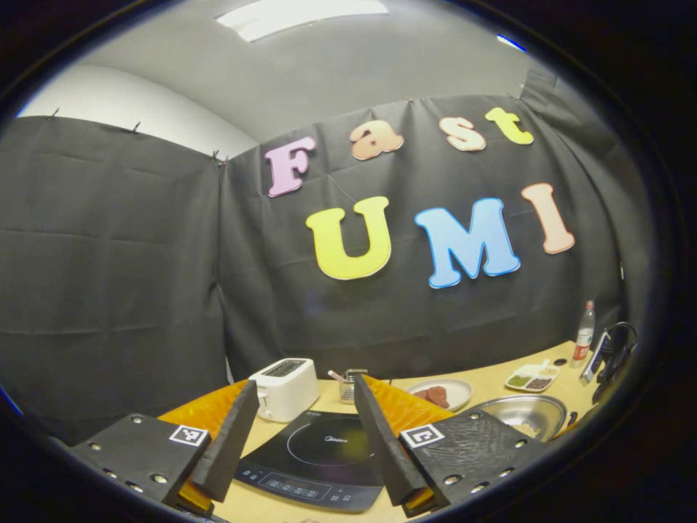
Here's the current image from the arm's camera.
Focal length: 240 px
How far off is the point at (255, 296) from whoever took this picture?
1.000m

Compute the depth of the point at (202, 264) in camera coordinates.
1.019m

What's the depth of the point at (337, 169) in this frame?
1.023m

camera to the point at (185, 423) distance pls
0.067m

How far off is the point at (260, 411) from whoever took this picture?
0.482m

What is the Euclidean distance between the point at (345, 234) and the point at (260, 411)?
0.781m

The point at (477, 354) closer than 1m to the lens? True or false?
True

